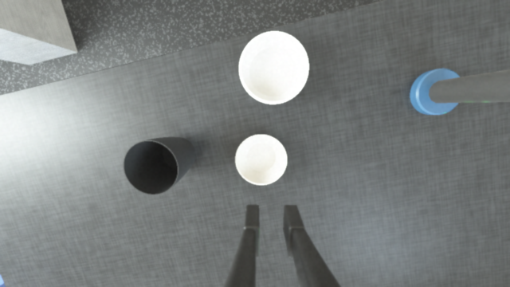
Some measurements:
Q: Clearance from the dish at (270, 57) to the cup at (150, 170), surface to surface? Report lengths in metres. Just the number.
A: 0.163
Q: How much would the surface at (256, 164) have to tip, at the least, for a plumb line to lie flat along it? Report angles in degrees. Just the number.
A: 90
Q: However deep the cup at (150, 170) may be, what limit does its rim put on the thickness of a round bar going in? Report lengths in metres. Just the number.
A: 0.094
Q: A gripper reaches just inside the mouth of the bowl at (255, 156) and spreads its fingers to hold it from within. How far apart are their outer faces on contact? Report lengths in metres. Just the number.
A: 0.103
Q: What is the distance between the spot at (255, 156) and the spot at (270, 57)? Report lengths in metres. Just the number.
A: 0.210
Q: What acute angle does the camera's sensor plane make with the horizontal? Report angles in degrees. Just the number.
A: 9
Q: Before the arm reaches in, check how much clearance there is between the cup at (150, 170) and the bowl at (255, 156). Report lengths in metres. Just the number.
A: 0.090
